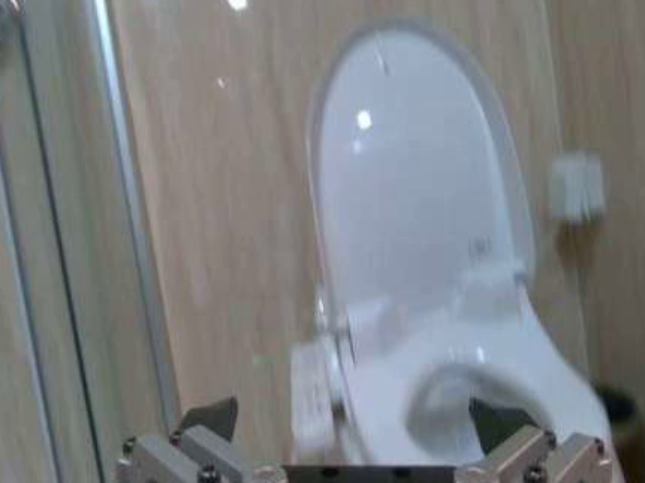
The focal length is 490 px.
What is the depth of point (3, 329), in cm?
114.0
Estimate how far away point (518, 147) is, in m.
1.246
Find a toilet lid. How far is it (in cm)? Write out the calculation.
Location: (419, 198)
Edge pixels: (312, 179), (513, 148)
Size in pixels = √((513 - 312)² + (179 - 148)²) = 203 px
True size ≈ 38.4 cm
Distance = focal length × true size / size in pixels = 490 × 38.4 / 203 = 92.7 cm
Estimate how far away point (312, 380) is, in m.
0.856
